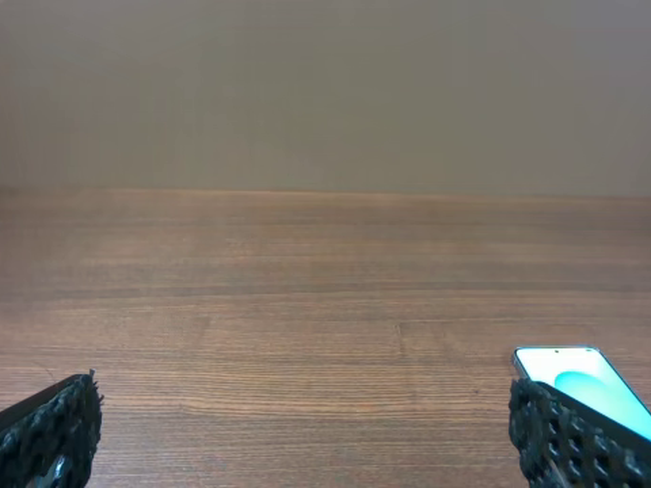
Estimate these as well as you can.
In the approach direction, what's the distance between the fingertips and the phone, in centimeters? Round it. Number only.
Answer: 19
Please report the left/right offset of the phone from the gripper. Measure in centimeters. Round it.
Answer: right: 20
